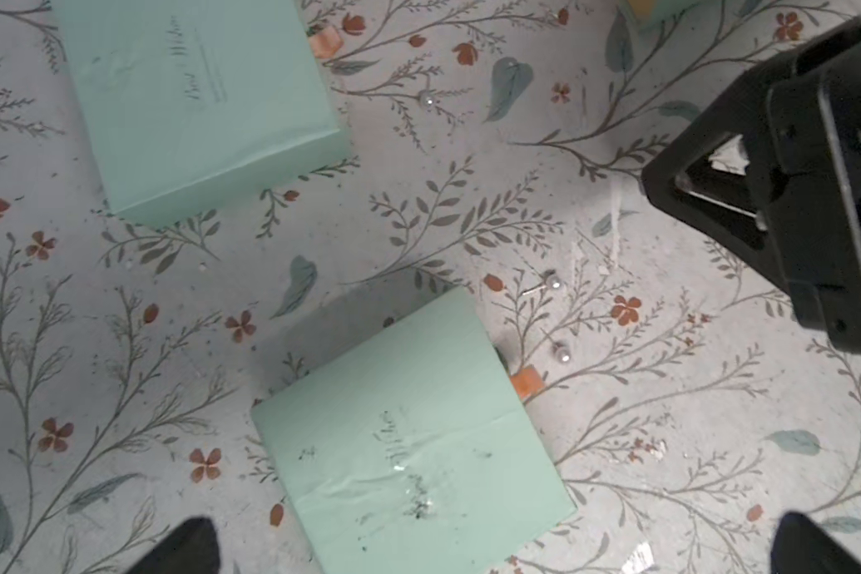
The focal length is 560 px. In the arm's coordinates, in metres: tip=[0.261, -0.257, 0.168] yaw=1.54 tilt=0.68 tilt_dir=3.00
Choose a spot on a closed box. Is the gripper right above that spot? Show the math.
Closed box: pixel (408, 473)
Going straight down, the gripper lands at: (463, 440)
Error right in the image ≈ -0.020 m
Error up in the image ≈ -0.011 m
Image right, in the arm's axes = (cos(yaw), sin(yaw)) = (cos(1.54), sin(1.54)) = (0.031, 1.000)
Image up, in the arm's axes = (-sin(yaw), cos(yaw)) = (-1.000, 0.031)
Move = error right × image right + error up × image up = -0.020 × (0.031, 1.000) + (-0.011) × (-1.000, 0.031) = (0.010, -0.020) m
New position = tip + move = (0.261, -0.257) + (0.010, -0.020) = (0.271, -0.277) m
Length of the move = √(0.010² + (-0.020)²) = 0.022 m
Lined up (within 0.02 m)? 0.022 ≥ 0.02, so no
